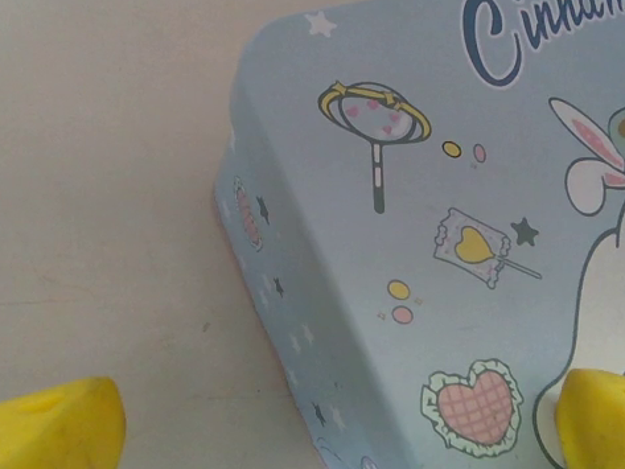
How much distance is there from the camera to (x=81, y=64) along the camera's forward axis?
0.16 meters

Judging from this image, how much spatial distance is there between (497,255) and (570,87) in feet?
0.15

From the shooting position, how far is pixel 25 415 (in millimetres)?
79

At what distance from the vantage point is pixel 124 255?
0.15 metres

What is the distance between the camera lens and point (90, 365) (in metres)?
0.14

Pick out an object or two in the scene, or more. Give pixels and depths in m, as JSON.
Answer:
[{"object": "blue tin", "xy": [435, 223], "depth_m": 0.093}]

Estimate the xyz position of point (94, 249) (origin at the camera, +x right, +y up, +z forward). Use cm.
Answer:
(-6.0, -0.4, 14.6)

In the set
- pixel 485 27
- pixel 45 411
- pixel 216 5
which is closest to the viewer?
pixel 45 411

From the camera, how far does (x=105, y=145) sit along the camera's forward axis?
153 mm

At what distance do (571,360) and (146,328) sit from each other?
0.11 metres

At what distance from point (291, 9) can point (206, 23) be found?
0.104 feet

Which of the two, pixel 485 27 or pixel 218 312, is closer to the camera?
pixel 485 27

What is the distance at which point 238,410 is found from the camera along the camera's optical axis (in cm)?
14.6

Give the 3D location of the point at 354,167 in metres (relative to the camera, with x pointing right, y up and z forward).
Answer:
(0.008, 0.012, 0.091)

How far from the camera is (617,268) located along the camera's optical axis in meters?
0.10

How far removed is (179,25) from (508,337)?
0.14 m

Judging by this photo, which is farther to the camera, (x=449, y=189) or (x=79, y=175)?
(x=79, y=175)

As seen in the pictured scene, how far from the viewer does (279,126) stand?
0.297 ft
